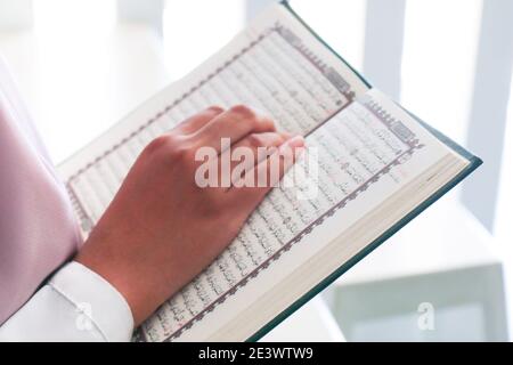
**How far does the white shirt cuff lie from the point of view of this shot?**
Estimated at 886 millimeters.

